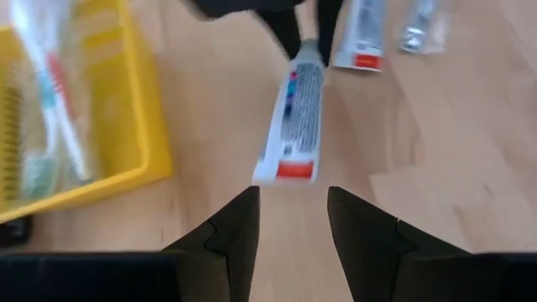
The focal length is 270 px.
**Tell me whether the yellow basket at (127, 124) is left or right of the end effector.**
Left.

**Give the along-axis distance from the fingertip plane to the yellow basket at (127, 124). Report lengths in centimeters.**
13cm.

